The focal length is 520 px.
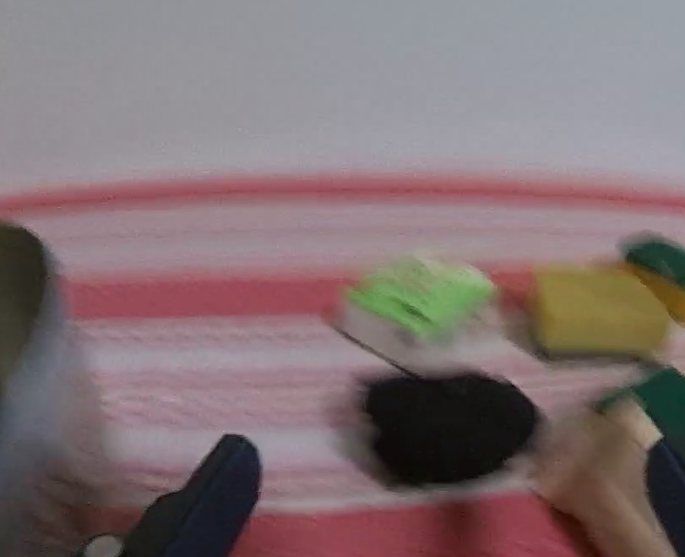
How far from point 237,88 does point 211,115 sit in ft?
0.12

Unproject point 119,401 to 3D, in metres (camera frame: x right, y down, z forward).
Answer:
(-0.113, 0.058, 0.235)

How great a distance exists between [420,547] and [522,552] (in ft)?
0.13

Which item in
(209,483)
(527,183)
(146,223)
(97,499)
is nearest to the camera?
(209,483)

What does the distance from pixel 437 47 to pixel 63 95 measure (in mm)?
391

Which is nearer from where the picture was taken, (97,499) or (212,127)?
(97,499)

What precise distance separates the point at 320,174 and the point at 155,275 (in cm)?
23.3

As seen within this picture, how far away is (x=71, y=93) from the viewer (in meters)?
0.46

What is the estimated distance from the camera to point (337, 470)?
203 mm

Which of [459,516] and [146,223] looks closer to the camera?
[459,516]

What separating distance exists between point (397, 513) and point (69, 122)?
0.50m

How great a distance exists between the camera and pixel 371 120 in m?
0.52

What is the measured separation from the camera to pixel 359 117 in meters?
0.52

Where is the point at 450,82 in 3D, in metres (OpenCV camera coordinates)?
(0.106, -0.205, 0.505)

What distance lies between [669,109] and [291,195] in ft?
1.56

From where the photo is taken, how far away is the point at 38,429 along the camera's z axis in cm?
13.5

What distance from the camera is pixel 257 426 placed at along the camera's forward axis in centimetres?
22.4

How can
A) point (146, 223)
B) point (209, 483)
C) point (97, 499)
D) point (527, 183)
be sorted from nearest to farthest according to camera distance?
1. point (209, 483)
2. point (97, 499)
3. point (146, 223)
4. point (527, 183)

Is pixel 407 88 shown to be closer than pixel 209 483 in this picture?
No

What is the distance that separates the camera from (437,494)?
191mm

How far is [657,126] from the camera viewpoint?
0.54 meters

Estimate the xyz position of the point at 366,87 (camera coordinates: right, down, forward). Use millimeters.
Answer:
(18, -193, 501)

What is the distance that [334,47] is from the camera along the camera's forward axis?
476mm
